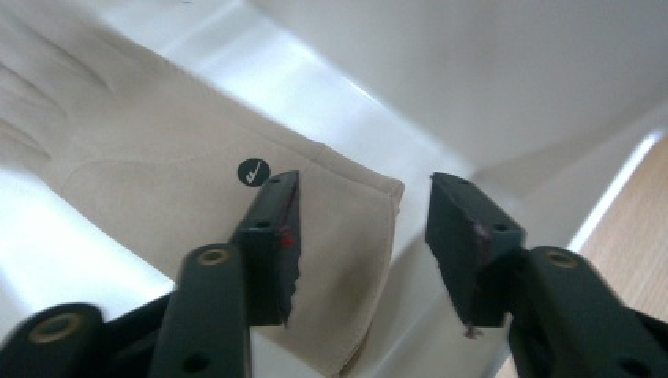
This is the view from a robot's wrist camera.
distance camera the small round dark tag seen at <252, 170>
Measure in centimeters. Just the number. 17.4
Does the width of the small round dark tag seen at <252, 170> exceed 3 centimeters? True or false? False
